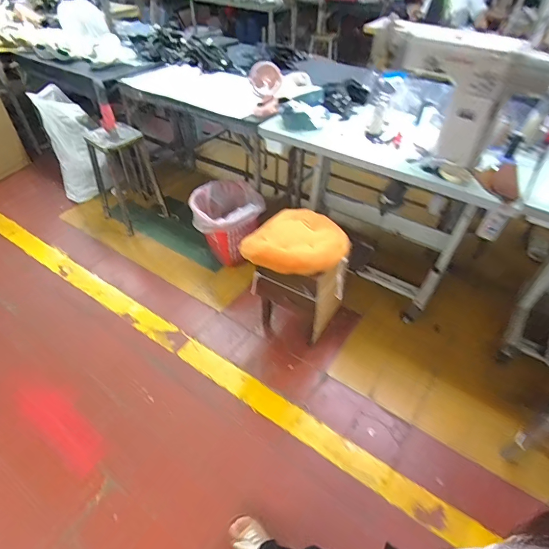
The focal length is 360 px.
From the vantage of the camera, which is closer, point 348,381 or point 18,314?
point 348,381

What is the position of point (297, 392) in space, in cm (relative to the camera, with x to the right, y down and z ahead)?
(9.6, 49.9, 154.1)

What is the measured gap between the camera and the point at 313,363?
5.286ft

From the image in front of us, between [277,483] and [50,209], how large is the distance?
2248mm

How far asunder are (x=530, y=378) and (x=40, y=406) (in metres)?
1.998

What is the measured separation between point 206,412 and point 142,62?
1.993 metres

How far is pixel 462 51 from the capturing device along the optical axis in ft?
3.602

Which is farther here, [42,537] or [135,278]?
[135,278]

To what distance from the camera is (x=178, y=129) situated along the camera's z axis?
105.40 inches

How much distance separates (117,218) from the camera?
7.568ft

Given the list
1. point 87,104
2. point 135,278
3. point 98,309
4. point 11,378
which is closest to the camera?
point 11,378

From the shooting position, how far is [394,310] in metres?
1.791

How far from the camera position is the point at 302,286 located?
1371 mm

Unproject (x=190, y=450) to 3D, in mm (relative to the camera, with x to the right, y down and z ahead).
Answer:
(-315, 661, 1371)

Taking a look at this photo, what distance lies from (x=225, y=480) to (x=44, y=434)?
0.704m

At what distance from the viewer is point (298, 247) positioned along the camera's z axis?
53.31 inches

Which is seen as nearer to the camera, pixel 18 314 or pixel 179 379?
pixel 179 379

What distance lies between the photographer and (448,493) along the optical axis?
127.0 centimetres

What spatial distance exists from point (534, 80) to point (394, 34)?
44.2 centimetres

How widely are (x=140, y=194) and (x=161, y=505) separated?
5.765 feet

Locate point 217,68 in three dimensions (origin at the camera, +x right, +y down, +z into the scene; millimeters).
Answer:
(-335, -1202, 2131)

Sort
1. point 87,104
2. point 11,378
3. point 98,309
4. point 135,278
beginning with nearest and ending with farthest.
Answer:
point 11,378, point 98,309, point 135,278, point 87,104

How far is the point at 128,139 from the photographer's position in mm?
1973
